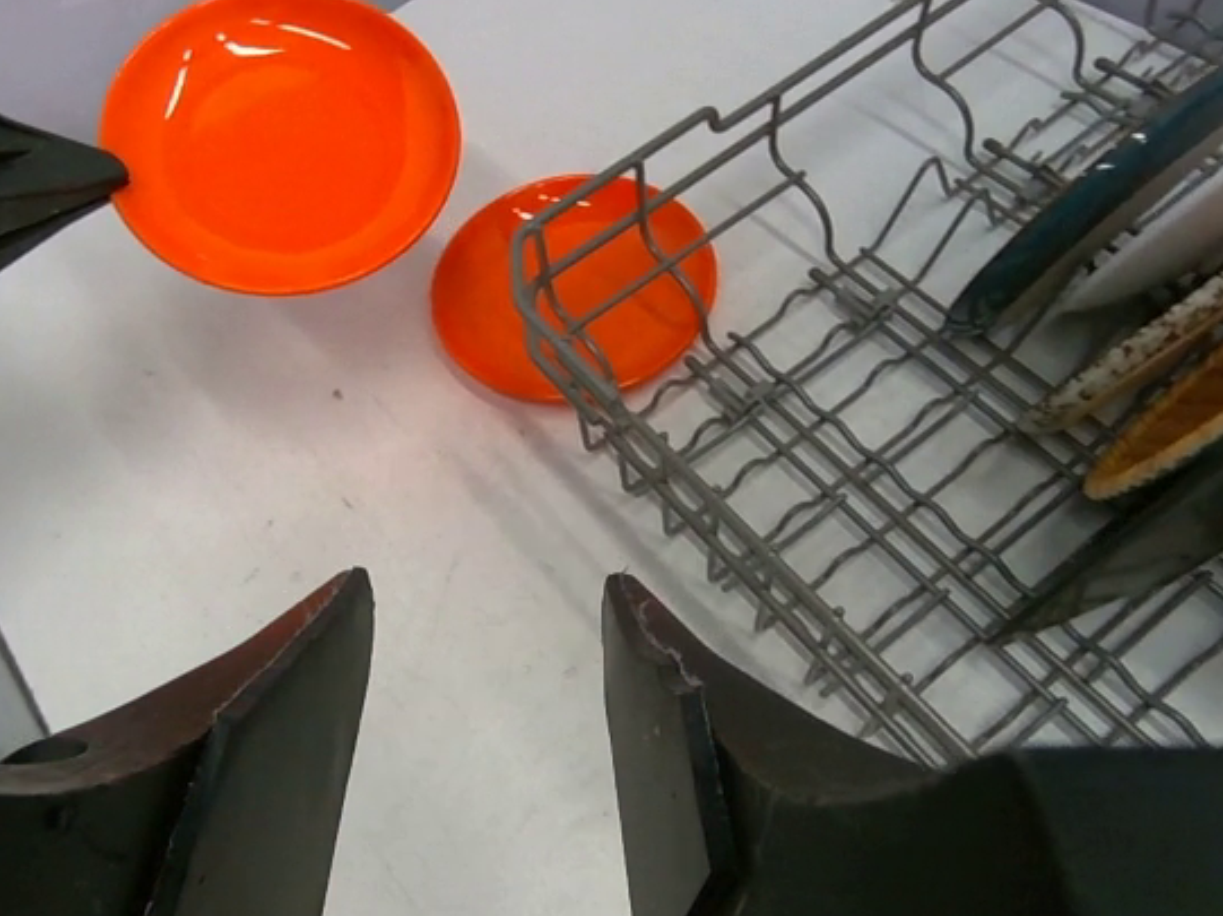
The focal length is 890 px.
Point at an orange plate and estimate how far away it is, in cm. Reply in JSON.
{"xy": [283, 127], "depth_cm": 38.9}
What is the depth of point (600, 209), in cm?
49.5
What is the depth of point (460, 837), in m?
0.36
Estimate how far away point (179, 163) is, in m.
0.38
